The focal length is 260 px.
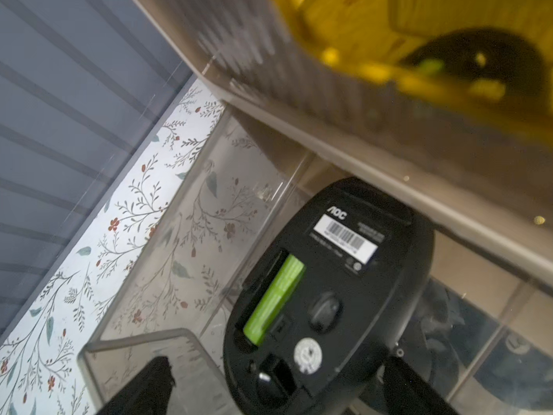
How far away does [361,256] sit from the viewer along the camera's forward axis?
0.322 ft

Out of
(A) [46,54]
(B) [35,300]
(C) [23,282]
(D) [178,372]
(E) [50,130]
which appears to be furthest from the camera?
(C) [23,282]

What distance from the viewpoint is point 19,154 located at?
12.35 inches

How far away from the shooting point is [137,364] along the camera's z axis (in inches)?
5.66

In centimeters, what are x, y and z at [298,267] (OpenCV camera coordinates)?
(0.9, 2.3, 10.6)

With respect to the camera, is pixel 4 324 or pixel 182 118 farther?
pixel 4 324

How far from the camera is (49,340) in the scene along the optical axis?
1.071 ft

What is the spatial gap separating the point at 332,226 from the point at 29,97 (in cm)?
37.0

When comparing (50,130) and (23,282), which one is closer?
(50,130)

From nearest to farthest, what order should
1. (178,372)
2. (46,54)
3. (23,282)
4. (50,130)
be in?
1. (178,372)
2. (46,54)
3. (50,130)
4. (23,282)

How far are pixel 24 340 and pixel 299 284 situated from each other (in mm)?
446

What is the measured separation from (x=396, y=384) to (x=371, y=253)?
40 millimetres

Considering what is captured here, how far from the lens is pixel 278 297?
0.344 feet

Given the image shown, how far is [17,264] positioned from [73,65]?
273mm

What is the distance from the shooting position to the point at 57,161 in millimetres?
344

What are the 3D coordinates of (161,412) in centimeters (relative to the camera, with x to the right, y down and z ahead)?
(-3.9, 6.4, 8.5)

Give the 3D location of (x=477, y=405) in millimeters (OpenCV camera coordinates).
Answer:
(122, 113, 157)

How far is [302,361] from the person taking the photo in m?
0.091

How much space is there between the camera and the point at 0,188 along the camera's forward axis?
0.317 metres

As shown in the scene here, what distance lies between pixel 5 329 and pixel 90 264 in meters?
0.224

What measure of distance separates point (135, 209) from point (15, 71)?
0.172 meters

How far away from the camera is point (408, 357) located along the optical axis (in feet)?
0.578
